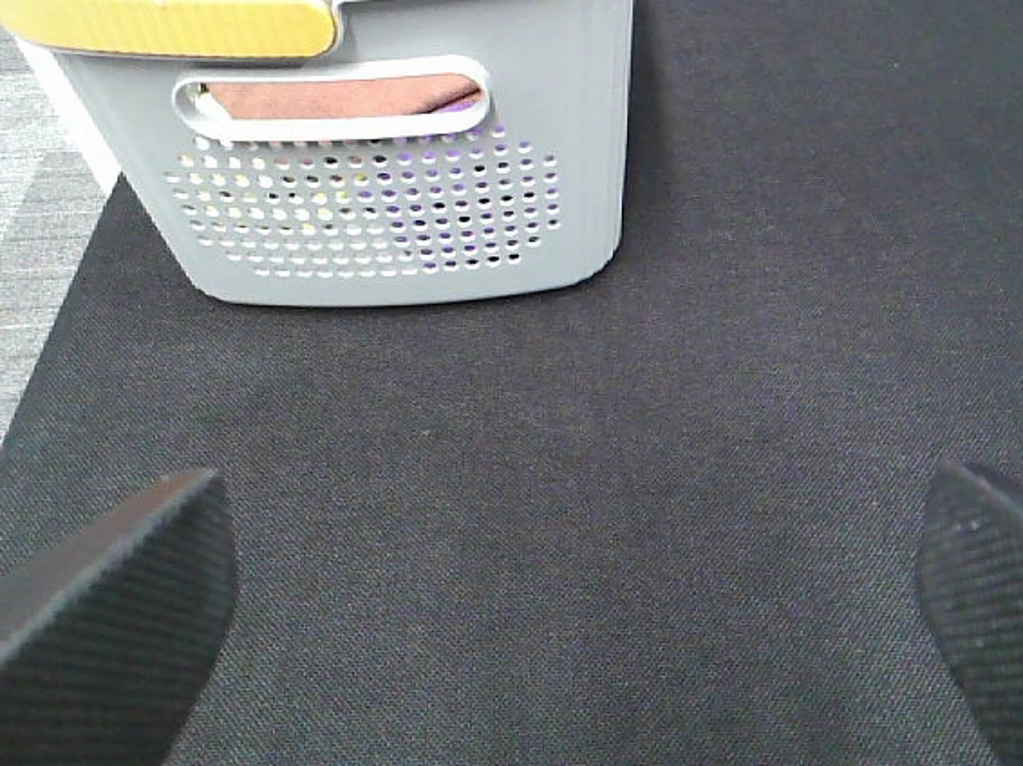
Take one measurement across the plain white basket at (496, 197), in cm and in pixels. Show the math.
Actual size ≈ 21.4 cm
Edge pixels: (151, 218), (628, 71)
Size in pixels = √((628 - 151)² + (218 - 71)²) = 499 px
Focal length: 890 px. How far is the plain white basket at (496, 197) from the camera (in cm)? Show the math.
Distance from the camera = focal length × actual size / size in pixels = 890 × 21.4 / 499 = 38.2 cm
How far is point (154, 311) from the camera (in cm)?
45.1
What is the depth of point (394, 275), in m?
0.418
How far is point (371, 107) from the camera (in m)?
0.342
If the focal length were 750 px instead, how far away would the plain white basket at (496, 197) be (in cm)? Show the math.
Distance from the camera = focal length × actual size / size in pixels = 750 × 21.4 / 499 = 32.2 cm
